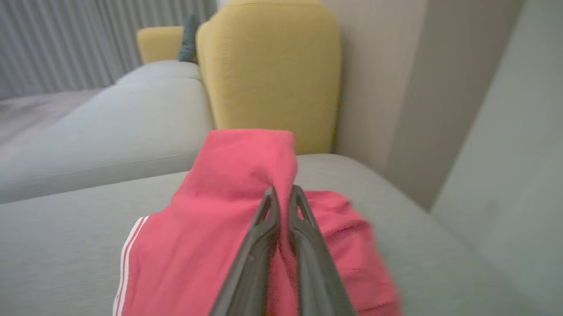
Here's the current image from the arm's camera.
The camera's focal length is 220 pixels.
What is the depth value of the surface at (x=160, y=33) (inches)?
Roughly 86.0 in from the viewpoint.
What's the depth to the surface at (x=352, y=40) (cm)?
Approximately 48.1 cm.
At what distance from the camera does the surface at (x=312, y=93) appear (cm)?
Approximately 51.8 cm.
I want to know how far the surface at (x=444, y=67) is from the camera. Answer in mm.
About 362 mm from the camera.
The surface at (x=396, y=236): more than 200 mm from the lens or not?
yes
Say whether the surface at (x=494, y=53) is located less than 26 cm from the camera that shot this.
no
